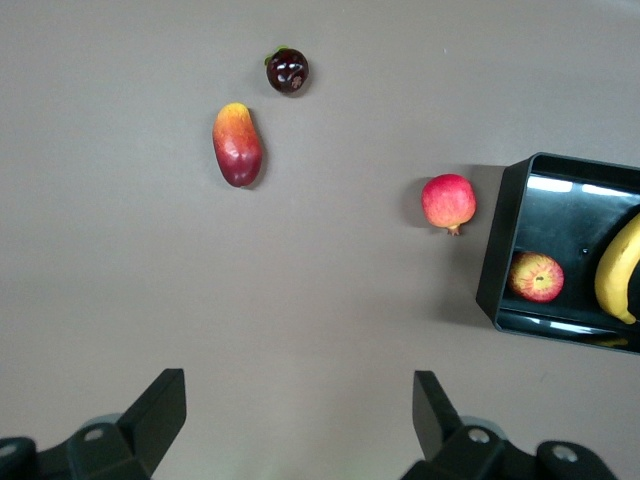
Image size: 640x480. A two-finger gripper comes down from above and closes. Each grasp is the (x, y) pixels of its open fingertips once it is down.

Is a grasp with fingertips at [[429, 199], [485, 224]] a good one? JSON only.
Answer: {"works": false, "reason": "finger_hits_object"}

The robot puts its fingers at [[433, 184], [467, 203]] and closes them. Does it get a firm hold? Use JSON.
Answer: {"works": false, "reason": "too_narrow"}

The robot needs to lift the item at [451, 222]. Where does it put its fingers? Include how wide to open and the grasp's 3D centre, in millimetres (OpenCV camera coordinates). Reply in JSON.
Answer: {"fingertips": [[442, 232], [450, 170]], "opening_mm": 90, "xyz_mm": [178, -61, 558]}

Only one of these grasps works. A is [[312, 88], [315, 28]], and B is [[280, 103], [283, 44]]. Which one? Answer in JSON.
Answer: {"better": "B", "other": "slips"}

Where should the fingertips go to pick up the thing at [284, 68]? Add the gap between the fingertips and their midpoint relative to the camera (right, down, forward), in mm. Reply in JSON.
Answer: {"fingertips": [[264, 86], [313, 61]], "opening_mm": 80, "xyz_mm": [-50, -250, 567]}

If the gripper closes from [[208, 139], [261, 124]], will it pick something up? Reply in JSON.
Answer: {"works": true}

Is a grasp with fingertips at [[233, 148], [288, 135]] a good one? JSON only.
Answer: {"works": false, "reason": "finger_hits_object"}

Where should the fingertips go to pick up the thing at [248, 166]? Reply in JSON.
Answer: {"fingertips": [[212, 153], [266, 138]]}

